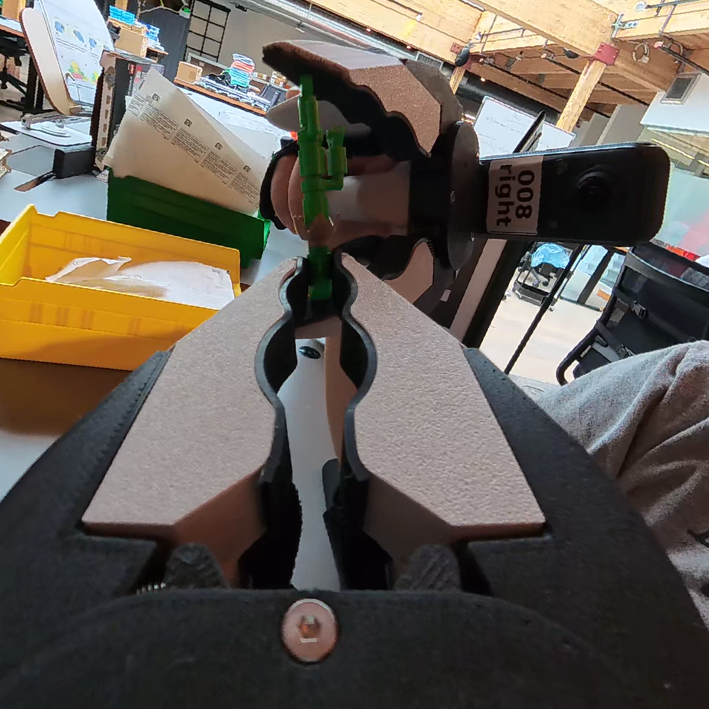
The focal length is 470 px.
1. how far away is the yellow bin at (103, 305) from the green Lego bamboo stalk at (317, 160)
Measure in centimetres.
The estimated distance from the yellow bin at (103, 305) to the green Lego bamboo stalk at (317, 160) is 41.2 cm.
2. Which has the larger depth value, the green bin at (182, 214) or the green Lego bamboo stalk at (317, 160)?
Of the green bin at (182, 214) and the green Lego bamboo stalk at (317, 160), the camera is farther from the green bin.
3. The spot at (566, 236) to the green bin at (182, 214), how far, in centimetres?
The segment joining the spot at (566, 236) and the green bin at (182, 214) has a length of 72.2 cm.
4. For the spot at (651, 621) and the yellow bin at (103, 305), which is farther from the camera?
Given the spot at (651, 621) and the yellow bin at (103, 305), the farther one from the lens is the yellow bin at (103, 305).
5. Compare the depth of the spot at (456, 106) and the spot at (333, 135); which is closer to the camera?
Of the spot at (456, 106) and the spot at (333, 135), the shallower in depth is the spot at (333, 135).
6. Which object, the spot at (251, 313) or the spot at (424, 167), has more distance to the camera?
Looking at the spot at (251, 313) and the spot at (424, 167), the one further back is the spot at (424, 167).
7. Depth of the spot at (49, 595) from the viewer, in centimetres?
The z-distance from the camera to the spot at (49, 595) is 5.9 cm.
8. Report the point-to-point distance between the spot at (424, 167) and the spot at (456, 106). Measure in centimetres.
The actual distance between the spot at (424, 167) and the spot at (456, 106) is close to 3.3 cm.
